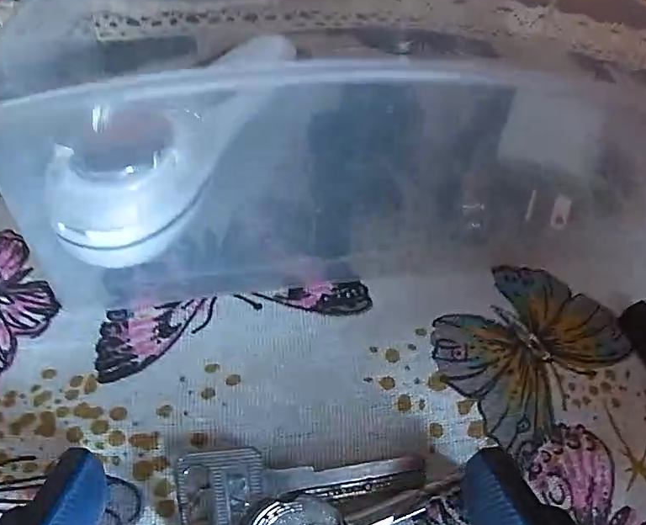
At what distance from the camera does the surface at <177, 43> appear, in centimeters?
~24.5 cm.
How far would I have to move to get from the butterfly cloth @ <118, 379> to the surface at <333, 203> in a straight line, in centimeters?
~7.2 cm.
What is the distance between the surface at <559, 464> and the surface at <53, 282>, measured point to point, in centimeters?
~14.7 cm.
